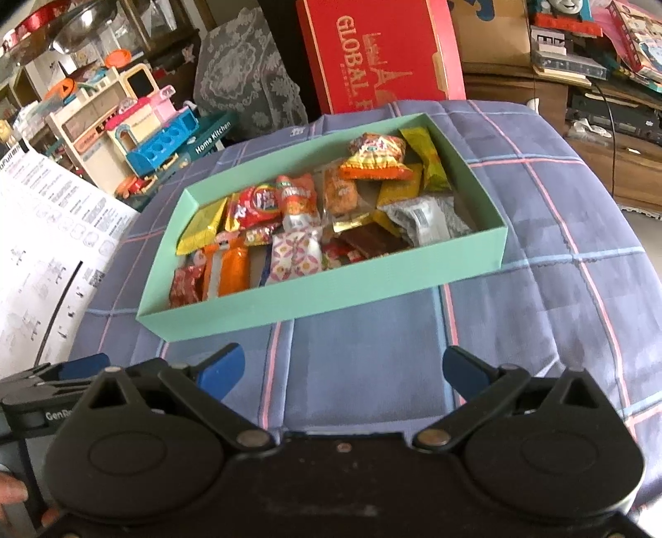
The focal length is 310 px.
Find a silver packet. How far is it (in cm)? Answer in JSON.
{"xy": [426, 219], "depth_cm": 27.3}
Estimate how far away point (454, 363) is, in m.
0.110
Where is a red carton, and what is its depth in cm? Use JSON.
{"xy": [381, 54], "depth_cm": 54.4}
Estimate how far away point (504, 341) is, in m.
0.225
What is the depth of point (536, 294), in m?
0.238
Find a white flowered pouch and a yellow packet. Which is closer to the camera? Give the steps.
White flowered pouch: pixel (296, 255), depth ≈ 30.7 cm
Yellow packet: pixel (203, 226), depth ≈ 38.1 cm
Compare the depths: 30.7 < 38.1
Answer: white flowered pouch
